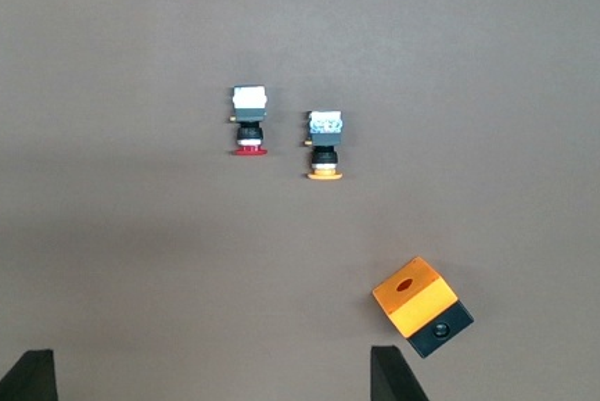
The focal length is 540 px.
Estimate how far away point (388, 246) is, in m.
0.638
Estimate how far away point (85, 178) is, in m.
0.622
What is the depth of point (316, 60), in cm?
60.6
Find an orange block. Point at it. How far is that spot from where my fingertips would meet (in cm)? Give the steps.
Where the fingertips would meet: at (213, 357), depth ≈ 16.4 cm
Orange block: at (413, 297), depth ≈ 57.5 cm
Ahead = object depth - fingertip depth = 57.5 - 16.4 = 41.1 cm
Right of the fingertips ≈ 18.8 cm
Down from the fingertips ≈ 8.6 cm
Total distance = √(ahead² + right² + down²) = √(41.1² + 18.8² + 8.6²) = 46.0 cm
